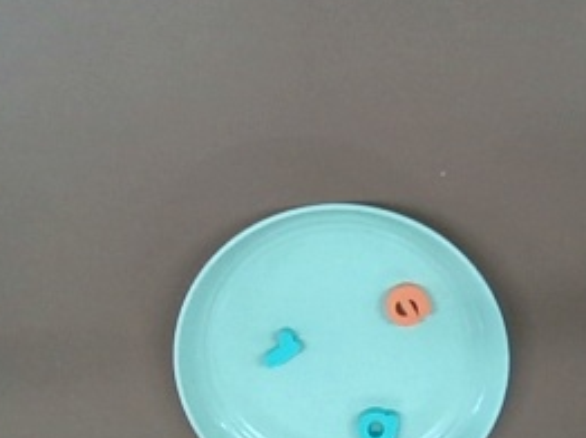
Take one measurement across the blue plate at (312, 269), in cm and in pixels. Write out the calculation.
True size ~ 19.9 cm
Edges: (175, 357), (508, 357)
Apparent size = 508 - 175 = 333 px
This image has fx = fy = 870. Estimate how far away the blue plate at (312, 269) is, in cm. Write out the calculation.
Distance from the camera = focal length * true size / apparent size = 870 * 19.9 / 333 = 52.0 cm
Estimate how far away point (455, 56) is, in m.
0.475
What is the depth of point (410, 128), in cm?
49.0
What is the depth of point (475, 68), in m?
0.476
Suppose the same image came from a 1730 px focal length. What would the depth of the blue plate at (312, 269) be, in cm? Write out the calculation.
Distance from the camera = focal length * true size / apparent size = 1730 * 19.9 / 333 = 103.4 cm
